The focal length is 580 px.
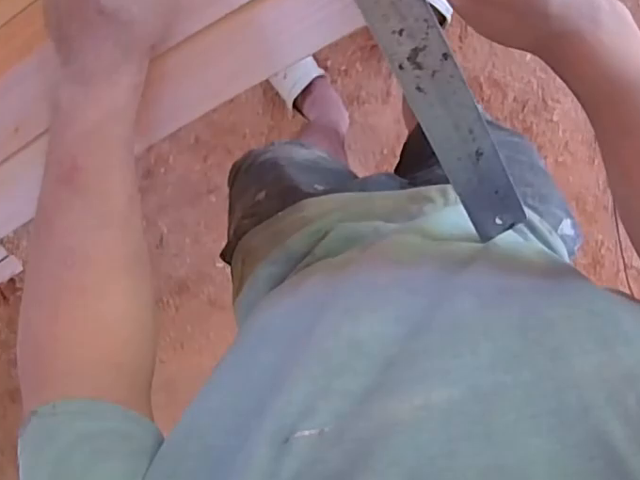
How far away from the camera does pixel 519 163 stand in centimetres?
68.4

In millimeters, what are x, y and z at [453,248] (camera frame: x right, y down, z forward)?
(101, 8, 435)

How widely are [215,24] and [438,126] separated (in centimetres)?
17.1

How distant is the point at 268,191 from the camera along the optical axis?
2.133 ft

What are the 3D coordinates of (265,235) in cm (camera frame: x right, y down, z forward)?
(-5.2, -0.4, 56.2)

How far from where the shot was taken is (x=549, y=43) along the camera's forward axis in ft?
0.921

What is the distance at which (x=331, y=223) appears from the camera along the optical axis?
537 millimetres

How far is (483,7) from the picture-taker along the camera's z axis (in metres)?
0.270

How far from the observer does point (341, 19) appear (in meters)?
0.366

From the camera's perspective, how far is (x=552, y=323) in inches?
12.60

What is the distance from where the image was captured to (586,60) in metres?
0.280

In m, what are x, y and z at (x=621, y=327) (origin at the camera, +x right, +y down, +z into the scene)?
(0.169, 0.057, 0.299)

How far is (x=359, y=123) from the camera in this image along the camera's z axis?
1324 millimetres
